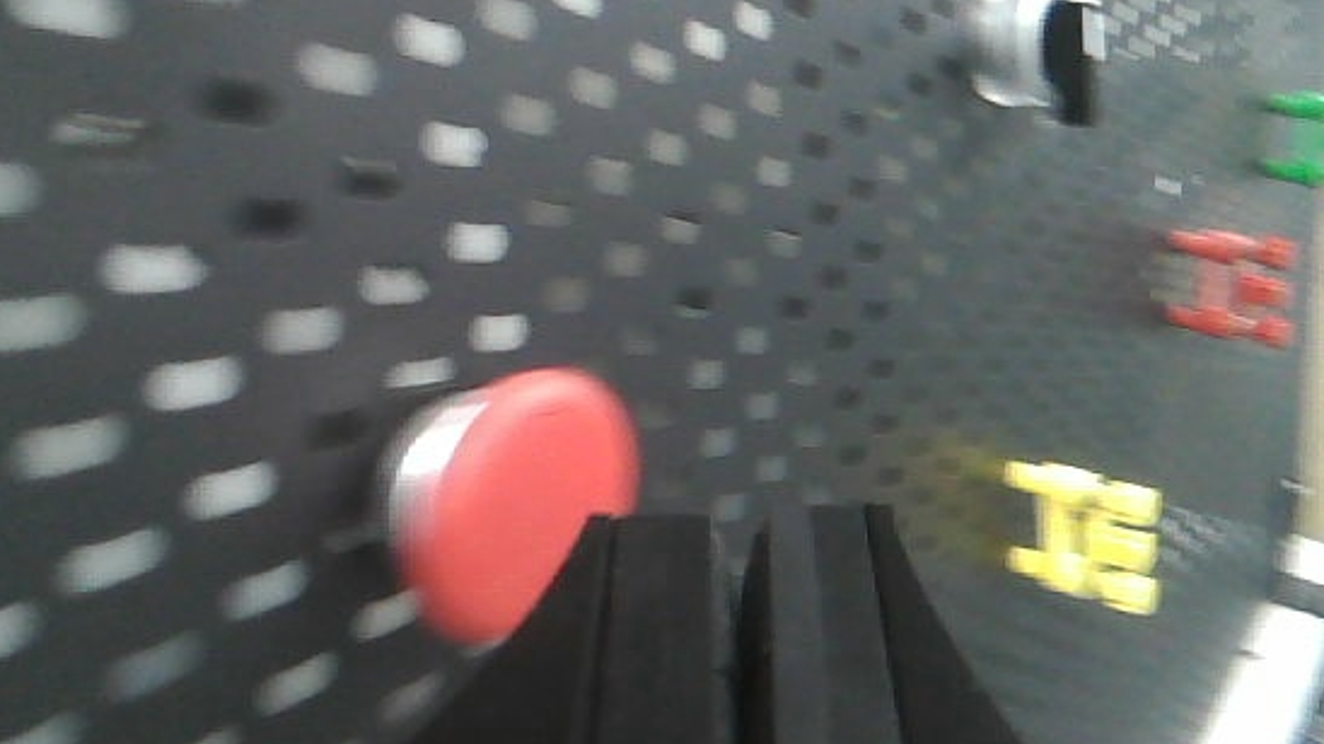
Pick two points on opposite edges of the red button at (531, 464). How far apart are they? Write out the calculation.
Real size: about 4.2 cm
Edge pixels: (413, 587), (606, 387)
Apparent size = sqrt((606 - 413)^2 + (587 - 387)^2) = 278 px
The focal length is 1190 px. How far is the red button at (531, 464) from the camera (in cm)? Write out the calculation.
Distance = focal length * real size / apparent size = 1190 * 4.2 / 278 = 18.0 cm
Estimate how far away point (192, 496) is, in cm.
15.5
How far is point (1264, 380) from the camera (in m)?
0.650
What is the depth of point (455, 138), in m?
0.180
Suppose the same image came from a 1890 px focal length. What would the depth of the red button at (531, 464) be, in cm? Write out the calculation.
Distance = focal length * real size / apparent size = 1890 * 4.2 / 278 = 28.6 cm
